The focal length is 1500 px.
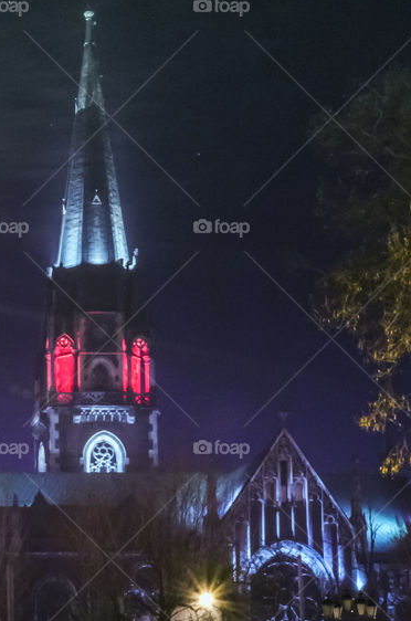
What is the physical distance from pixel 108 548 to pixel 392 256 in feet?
139

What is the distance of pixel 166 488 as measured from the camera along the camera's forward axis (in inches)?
2486

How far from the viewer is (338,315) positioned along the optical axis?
23.1 metres

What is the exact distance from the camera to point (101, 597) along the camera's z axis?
59106 mm

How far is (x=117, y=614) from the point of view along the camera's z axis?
45154 millimetres

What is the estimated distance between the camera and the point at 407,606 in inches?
3045

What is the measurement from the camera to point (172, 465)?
6986cm

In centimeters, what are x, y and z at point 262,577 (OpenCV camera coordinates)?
(279, 1308, 7315)

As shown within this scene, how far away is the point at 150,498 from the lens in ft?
207

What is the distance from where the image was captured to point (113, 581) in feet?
193

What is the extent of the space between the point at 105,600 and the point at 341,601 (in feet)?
77.5

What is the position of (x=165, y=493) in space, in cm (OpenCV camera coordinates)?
(-169, 767, 6263)

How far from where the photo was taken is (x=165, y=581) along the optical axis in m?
47.0

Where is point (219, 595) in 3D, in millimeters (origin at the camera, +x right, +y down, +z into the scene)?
(480, 9787, 51253)

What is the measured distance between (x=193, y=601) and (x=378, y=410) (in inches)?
1026
